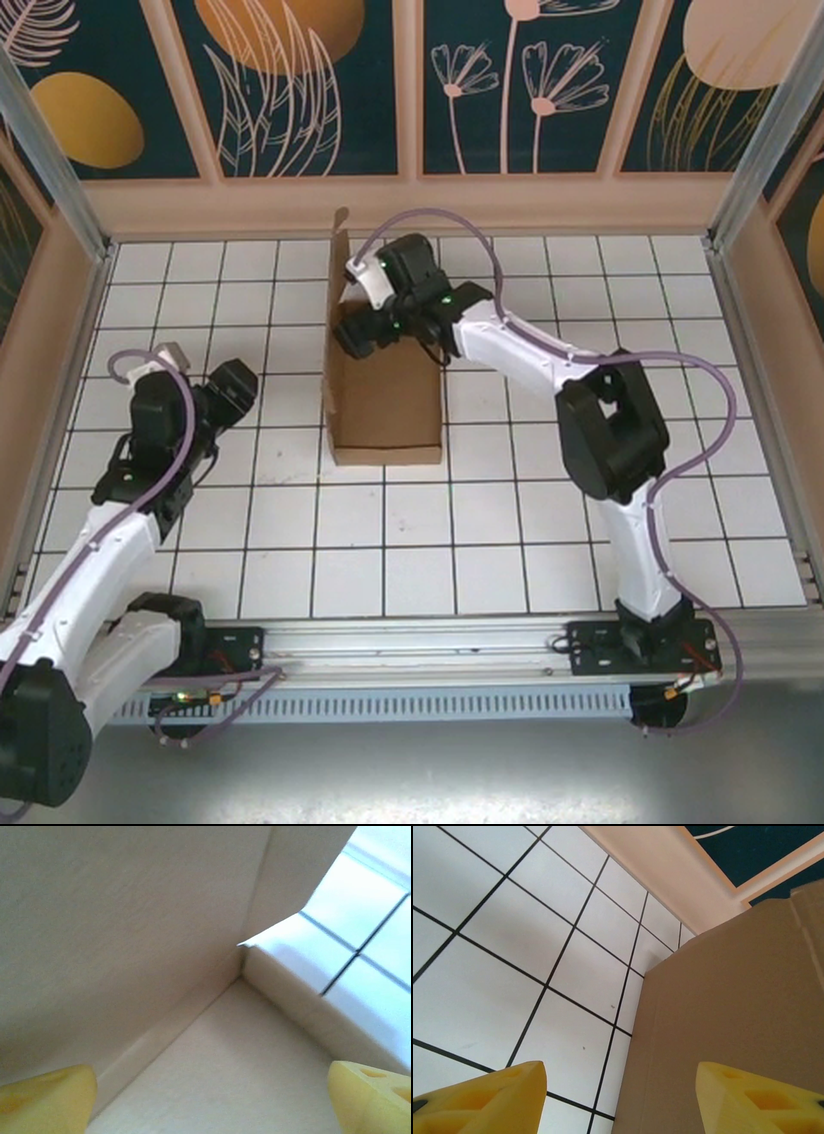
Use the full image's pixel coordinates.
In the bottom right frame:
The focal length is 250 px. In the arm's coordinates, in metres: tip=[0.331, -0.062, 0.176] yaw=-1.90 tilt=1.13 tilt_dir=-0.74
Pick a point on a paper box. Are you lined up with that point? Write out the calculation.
Paper box: at (734, 1005)
Going straight down, the gripper lands at: (486, 1100)
Gap right in the picture ≈ 0.155 m
Gap up in the picture ≈ 0.079 m
Picture right, in the arm's axes = (cos(yaw), sin(yaw)) = (cos(-1.90), sin(-1.90)) = (-0.323, -0.946)
Picture up, in the arm's axes = (-sin(yaw), cos(yaw)) = (0.946, -0.323)
Move = gap right × picture right + gap up × picture up = 0.155 × (-0.323, -0.946) + 0.079 × (0.946, -0.323) = (0.025, -0.172) m
Goal = tip + move = (0.331, -0.062) + (0.025, -0.172) = (0.356, -0.234) m
Distance to move = √(0.025² + (-0.172)²) = 0.174 m
Lined up (within 0.02 m)? 0.174 ≥ 0.02, so no
